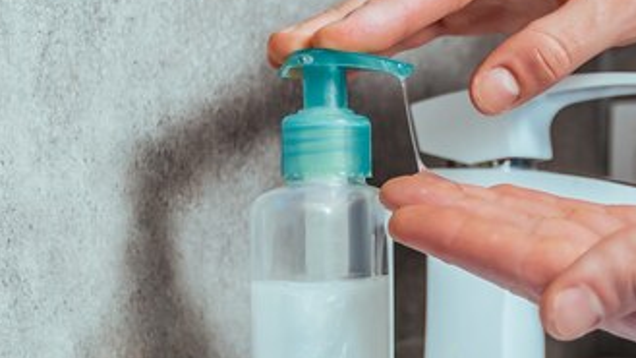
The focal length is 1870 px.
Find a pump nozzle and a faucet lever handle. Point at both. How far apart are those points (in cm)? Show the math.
Pump nozzle: at (329, 115), depth ≈ 58.2 cm
Faucet lever handle: at (528, 119), depth ≈ 75.4 cm
Difference across the image ≈ 6.2 cm
Depth difference = 75.4 - 58.2 = 17.2 cm
Distance = √(difference across the image² + depth difference²) = √(6.2² + 17.2²) = 18.3 cm
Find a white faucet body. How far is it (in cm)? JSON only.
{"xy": [482, 310], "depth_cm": 73.5}
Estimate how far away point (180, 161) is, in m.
0.686
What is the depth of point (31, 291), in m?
0.616
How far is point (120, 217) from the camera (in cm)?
65.5
